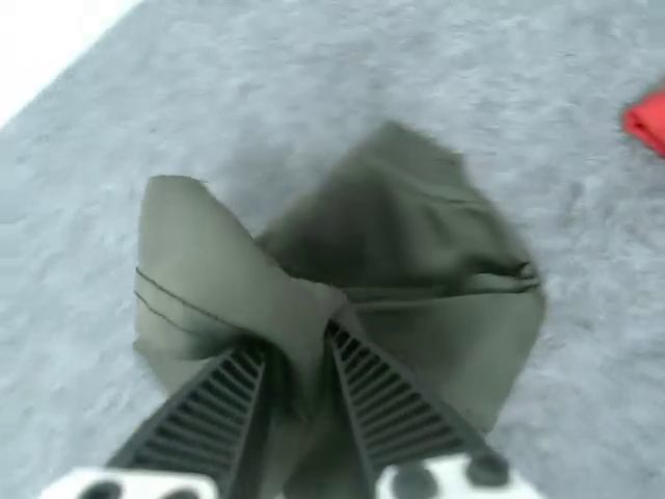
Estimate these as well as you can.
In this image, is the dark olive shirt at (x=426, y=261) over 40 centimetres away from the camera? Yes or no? no
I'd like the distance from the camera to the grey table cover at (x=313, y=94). 25.5 centimetres
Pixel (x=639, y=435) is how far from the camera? 19.6 centimetres
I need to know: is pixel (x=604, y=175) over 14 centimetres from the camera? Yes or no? yes
